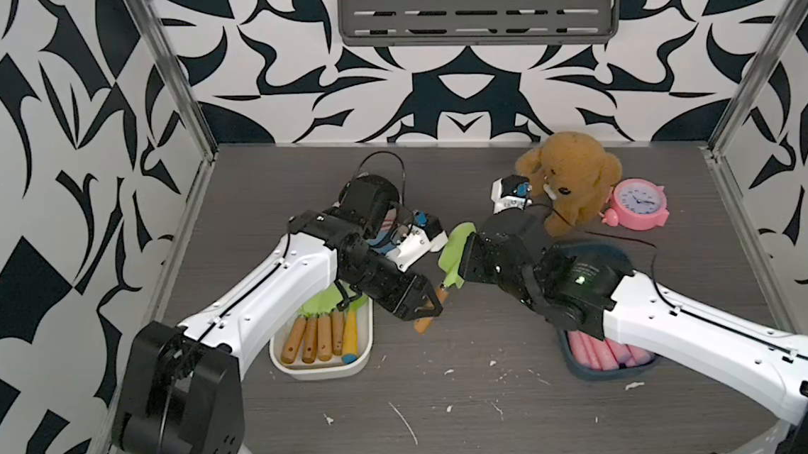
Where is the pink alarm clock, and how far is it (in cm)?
(634, 203), 110.1 cm
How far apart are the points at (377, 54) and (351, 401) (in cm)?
66.3
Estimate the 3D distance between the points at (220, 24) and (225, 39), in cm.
3.4
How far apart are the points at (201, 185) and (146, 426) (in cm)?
82.9
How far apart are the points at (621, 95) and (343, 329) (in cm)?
76.8
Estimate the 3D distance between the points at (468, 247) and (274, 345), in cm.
39.2
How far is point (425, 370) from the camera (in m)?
0.902
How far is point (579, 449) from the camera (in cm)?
82.8
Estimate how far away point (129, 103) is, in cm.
97.5
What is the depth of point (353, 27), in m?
0.960
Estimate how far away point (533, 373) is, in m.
0.905
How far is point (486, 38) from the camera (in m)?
0.955
